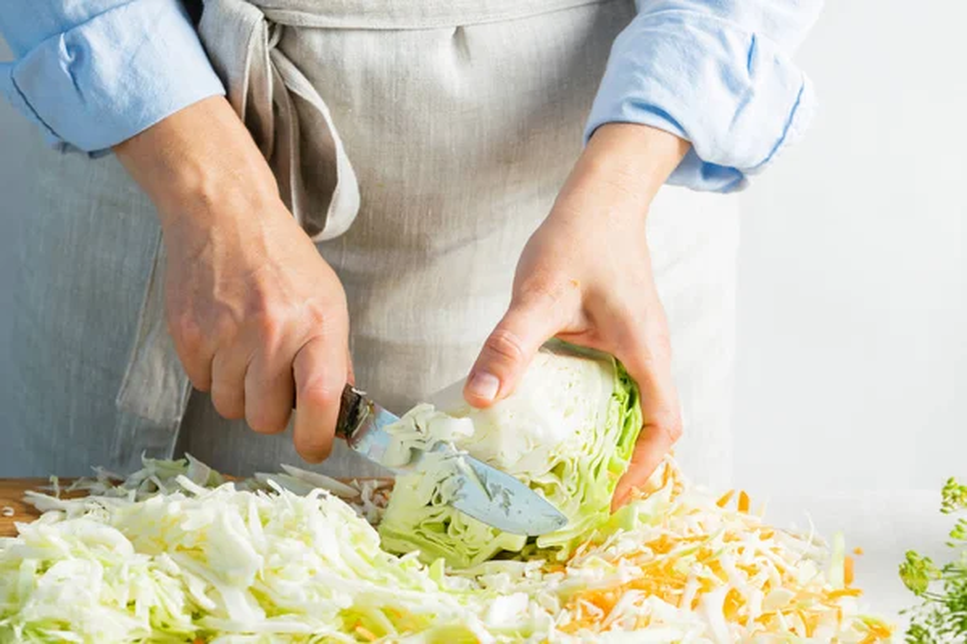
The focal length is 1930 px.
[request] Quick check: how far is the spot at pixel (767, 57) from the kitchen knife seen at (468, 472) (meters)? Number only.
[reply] 0.312
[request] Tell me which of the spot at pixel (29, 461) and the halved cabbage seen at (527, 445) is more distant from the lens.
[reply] spot at pixel (29, 461)
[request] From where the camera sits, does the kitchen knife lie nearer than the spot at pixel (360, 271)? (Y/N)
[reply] Y
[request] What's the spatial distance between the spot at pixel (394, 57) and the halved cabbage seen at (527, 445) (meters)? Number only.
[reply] 0.275
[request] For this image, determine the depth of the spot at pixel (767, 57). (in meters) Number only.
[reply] 1.092
